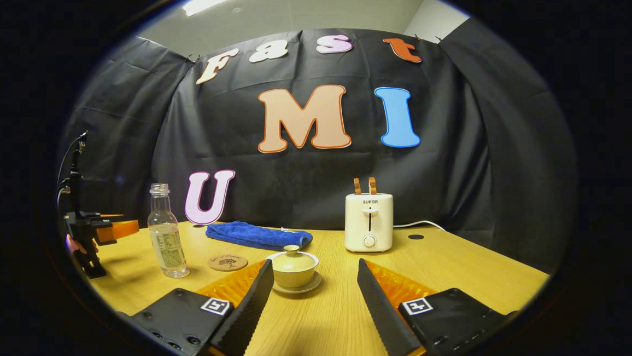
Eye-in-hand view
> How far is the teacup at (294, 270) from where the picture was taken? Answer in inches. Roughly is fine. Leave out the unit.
9
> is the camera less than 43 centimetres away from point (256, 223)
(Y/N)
N.
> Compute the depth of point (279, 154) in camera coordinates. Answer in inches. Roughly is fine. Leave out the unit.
29
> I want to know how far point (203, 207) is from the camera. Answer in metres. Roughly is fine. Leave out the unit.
0.74
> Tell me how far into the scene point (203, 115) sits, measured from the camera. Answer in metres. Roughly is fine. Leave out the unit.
0.77
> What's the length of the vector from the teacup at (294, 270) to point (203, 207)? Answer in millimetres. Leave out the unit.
735
